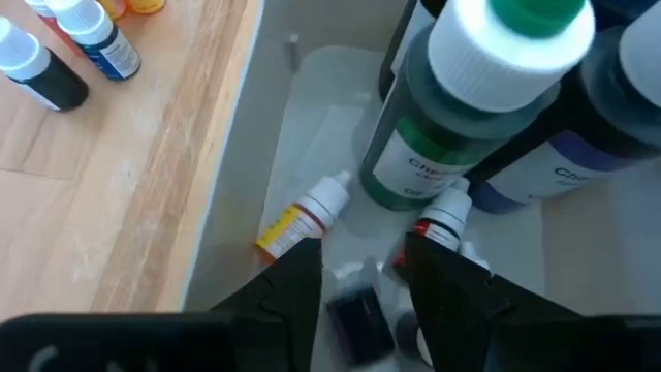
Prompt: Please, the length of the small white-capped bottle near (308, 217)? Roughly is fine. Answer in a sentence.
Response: End to end, the small white-capped bottle near (308, 217) spans about 4 cm.

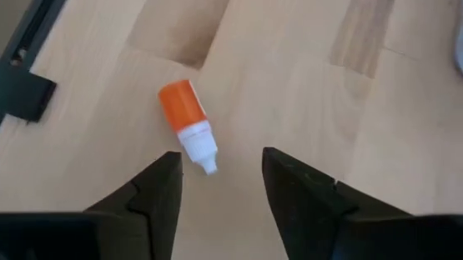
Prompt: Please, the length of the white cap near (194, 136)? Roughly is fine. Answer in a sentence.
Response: End to end, the white cap near (194, 136) spans about 3 cm.

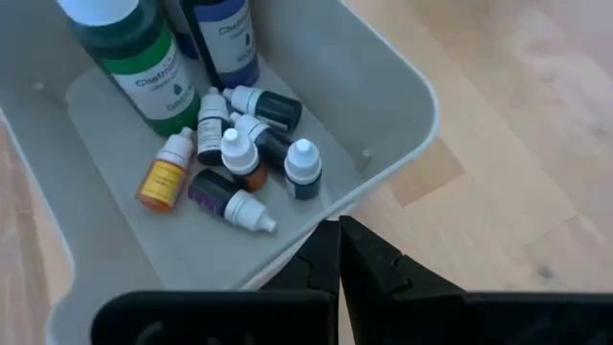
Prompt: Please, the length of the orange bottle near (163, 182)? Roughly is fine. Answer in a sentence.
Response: End to end, the orange bottle near (163, 182) spans about 5 cm.

